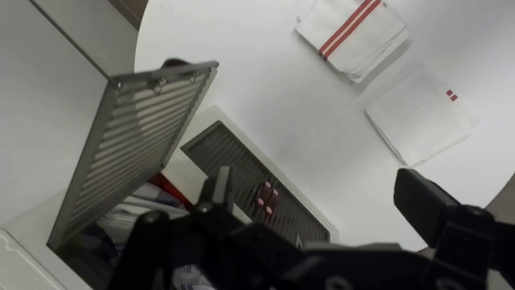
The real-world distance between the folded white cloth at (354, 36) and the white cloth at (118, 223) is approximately 21.5 inches.
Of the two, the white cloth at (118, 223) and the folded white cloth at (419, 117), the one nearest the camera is the white cloth.
